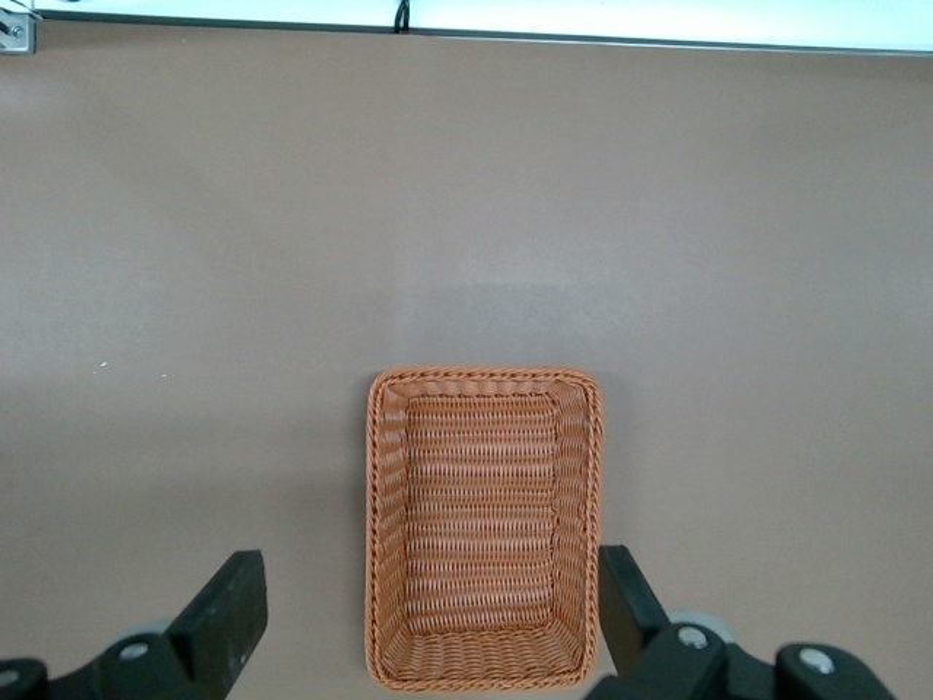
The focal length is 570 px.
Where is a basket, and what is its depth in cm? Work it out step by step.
Pixel: (484, 458)
Endpoints: (368, 528), (598, 530)
Size in the image = √((598 - 368)² + (530 - 528)²) = 230 px
Real size ≈ 24.0 cm
Distance = focal length × real size / size in the image = 570 × 24.0 / 230 = 59.5 cm
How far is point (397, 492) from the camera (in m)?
0.62
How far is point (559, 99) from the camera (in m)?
0.64
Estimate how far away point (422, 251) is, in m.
0.64
